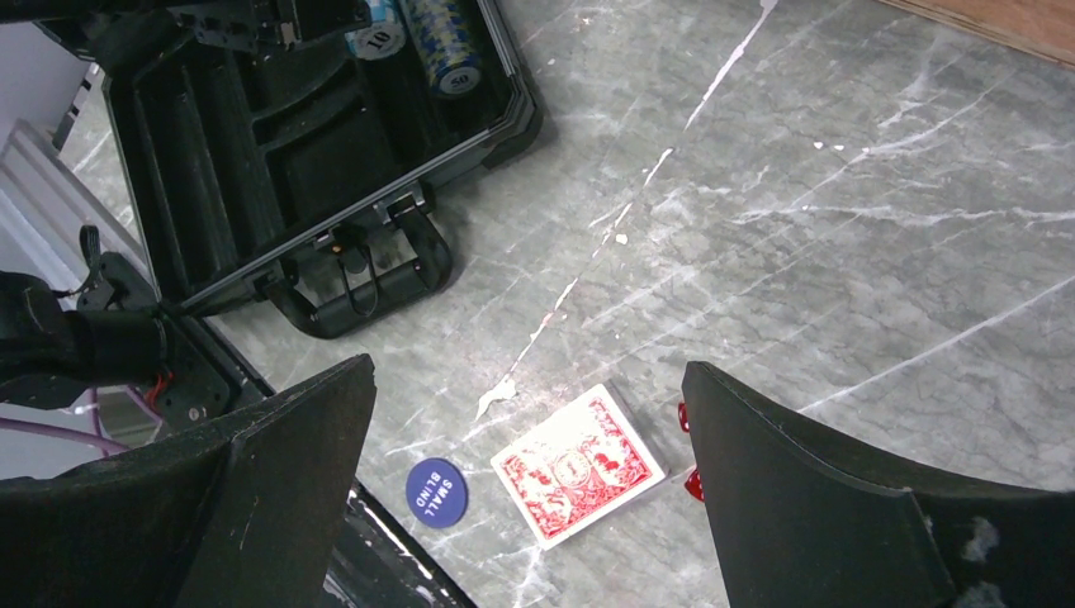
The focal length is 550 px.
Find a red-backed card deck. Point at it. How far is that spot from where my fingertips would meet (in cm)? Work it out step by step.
Where the fingertips would meet: at (526, 370), depth ~ 14.9 cm
Red-backed card deck: at (576, 468), depth ~ 33.1 cm
Forward = object depth - fingertip depth = 33.1 - 14.9 = 18.2 cm
Right of the fingertips ~ 2.3 cm
Down from the fingertips ~ 8.2 cm
Distance = sqrt(forward**2 + right**2 + down**2) = sqrt(18.2**2 + 2.3**2 + 8.2**2) = 20.1 cm
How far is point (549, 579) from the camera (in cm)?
35.4
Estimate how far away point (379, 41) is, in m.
0.375
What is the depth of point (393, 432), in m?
0.397
